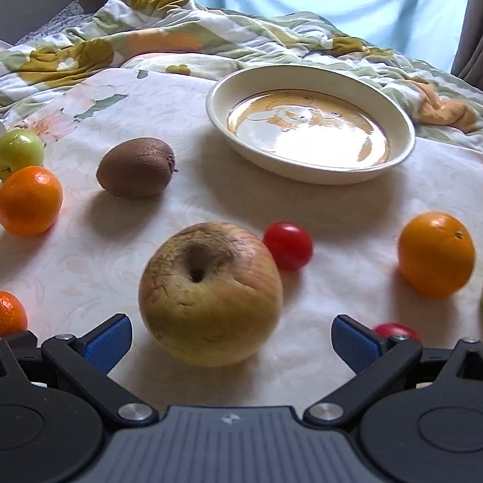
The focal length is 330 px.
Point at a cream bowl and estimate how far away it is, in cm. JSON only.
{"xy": [245, 83], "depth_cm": 32.0}
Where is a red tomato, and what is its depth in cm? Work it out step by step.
Position in the image: (289, 243)
Edge pixels: (276, 222), (303, 266)
Span in the image = √((303 − 276)² + (266 − 222)²) = 52 px
Physical span ≈ 3.1 cm
Distance from the camera = focal length × physical span / span in the image = 330 × 3.1 / 52 = 19.7 cm
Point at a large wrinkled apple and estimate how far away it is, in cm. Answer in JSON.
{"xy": [211, 290], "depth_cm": 13.2}
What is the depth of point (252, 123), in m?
0.298
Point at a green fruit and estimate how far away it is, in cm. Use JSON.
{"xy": [20, 148], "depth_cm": 23.7}
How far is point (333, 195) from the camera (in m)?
0.245
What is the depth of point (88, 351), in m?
0.092
